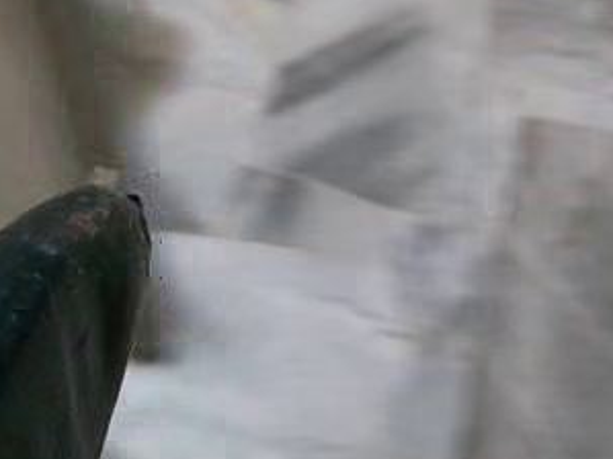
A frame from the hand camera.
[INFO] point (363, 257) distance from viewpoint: 104 centimeters
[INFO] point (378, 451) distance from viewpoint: 89 centimeters
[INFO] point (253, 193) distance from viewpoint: 110 centimeters
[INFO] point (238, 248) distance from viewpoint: 104 centimeters
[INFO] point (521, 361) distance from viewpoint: 96 centimeters
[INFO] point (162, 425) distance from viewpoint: 90 centimeters
